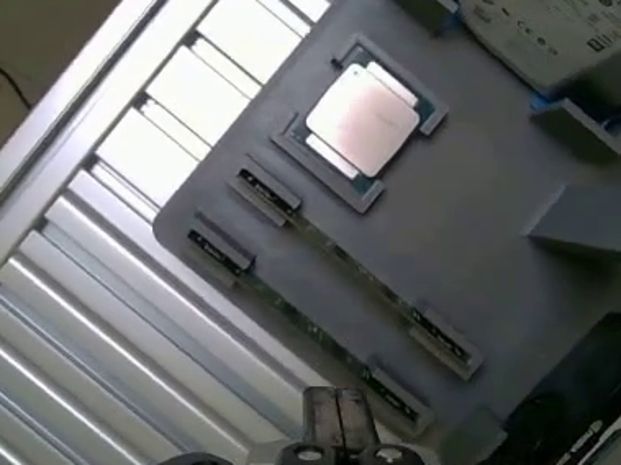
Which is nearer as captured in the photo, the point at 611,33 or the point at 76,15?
the point at 611,33

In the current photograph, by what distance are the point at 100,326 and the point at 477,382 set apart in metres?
0.189

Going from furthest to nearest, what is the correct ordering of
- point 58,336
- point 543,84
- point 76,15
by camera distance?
point 76,15 → point 58,336 → point 543,84

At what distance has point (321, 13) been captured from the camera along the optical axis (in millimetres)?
310

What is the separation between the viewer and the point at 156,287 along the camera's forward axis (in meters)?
0.320

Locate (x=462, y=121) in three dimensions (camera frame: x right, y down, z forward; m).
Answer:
(0.073, -0.053, 0.313)

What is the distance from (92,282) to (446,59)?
0.673 ft

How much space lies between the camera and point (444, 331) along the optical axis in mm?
297

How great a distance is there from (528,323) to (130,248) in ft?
0.653

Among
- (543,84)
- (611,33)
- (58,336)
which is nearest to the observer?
(611,33)

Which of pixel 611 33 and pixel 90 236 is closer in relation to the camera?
pixel 611 33

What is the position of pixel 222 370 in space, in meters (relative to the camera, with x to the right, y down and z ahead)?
(-0.045, 0.070, 0.323)

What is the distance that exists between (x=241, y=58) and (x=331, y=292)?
0.123 meters

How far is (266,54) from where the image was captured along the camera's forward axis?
1.034ft

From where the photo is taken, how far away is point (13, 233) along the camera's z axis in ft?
1.035

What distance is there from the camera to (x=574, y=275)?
31.8cm

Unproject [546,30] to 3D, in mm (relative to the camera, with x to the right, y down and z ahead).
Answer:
(93, -80, 256)

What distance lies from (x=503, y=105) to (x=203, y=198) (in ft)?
0.497

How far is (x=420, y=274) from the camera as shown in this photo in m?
0.316

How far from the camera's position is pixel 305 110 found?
0.309 meters

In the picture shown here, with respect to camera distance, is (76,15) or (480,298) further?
(76,15)

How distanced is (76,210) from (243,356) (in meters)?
0.111

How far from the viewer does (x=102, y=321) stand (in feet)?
1.049
